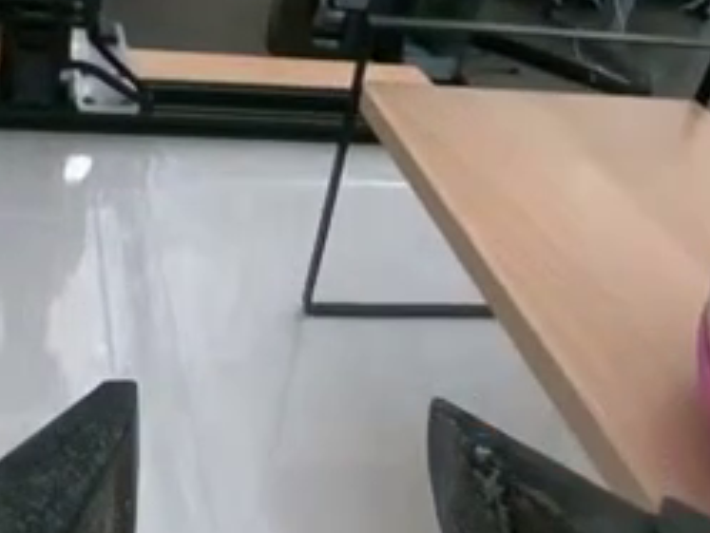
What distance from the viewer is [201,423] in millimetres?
453

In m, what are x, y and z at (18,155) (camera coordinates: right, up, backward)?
(-0.238, 0.079, -0.624)

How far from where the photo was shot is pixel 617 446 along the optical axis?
0.279 meters

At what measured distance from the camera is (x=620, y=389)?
0.994 ft

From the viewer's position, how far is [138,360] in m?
0.479

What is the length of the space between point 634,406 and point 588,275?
0.072 meters

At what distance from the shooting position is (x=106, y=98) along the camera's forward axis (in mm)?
691

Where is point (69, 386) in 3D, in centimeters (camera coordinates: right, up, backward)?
(-14.5, -6.1, -45.2)

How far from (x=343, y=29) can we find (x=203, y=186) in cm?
235.8

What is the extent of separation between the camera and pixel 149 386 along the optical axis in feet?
1.530

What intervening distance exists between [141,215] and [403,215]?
0.187 metres

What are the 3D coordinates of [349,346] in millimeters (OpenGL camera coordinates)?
(-6, -45, -533)

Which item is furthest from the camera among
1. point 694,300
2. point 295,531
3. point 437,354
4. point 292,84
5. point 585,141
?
point 292,84

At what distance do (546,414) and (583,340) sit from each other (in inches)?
8.42

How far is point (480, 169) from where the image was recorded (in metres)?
0.417

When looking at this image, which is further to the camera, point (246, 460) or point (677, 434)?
point (246, 460)

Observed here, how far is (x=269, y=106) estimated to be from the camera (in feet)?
2.449

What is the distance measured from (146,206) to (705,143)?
0.328 metres

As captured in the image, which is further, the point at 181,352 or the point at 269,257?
the point at 269,257

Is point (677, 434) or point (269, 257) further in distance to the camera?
point (269, 257)

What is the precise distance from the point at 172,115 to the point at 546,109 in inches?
12.38

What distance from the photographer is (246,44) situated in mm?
2985

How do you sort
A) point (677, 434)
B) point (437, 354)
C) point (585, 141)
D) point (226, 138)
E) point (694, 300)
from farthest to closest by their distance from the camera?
point (226, 138) > point (437, 354) > point (585, 141) > point (694, 300) > point (677, 434)
